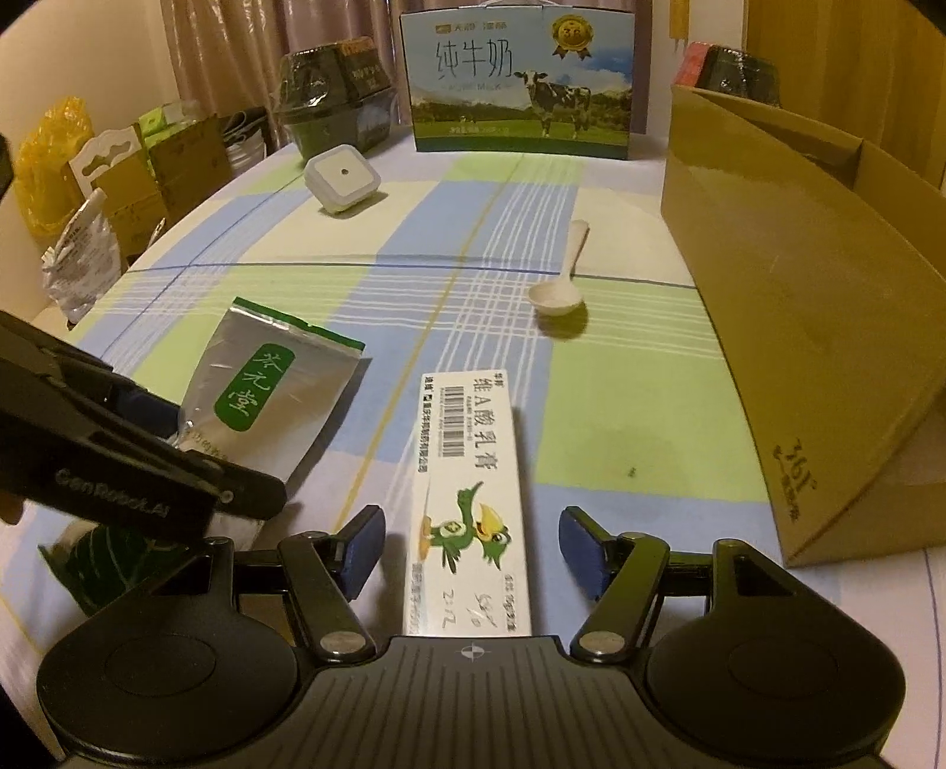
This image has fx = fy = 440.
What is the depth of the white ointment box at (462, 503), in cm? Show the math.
True span ≈ 3.8 cm
Opposite edges: (410, 505), (521, 502)
Span in pixels = √((521 − 410)² + (505 − 502)²) = 111 px
Depth = focal length × true span / span in pixels = 440 × 3.8 / 111 = 15.1 cm
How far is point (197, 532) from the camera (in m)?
0.104
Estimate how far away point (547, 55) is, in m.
0.379
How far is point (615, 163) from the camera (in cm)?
45.5
